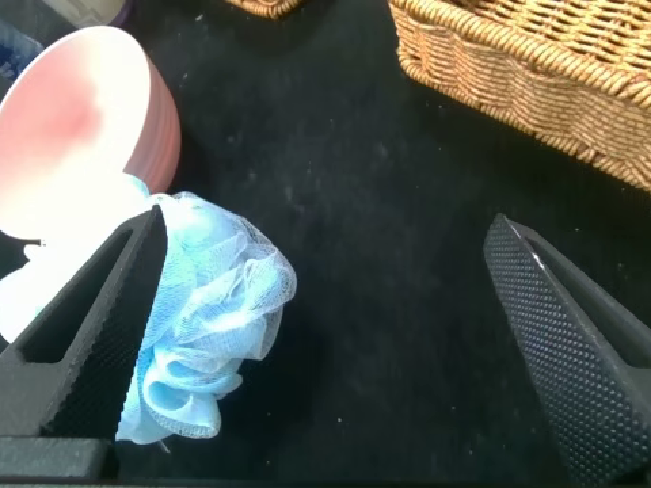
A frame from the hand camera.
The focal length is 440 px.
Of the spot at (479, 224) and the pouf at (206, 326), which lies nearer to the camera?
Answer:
The pouf at (206, 326).
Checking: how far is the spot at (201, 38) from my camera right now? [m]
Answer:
About 0.350 m.
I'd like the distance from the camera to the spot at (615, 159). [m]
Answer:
About 0.212 m.
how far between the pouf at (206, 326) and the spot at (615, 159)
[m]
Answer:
About 0.203 m.
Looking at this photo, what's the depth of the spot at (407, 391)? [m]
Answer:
About 0.225 m.
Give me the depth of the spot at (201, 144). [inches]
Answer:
About 12.6 in.
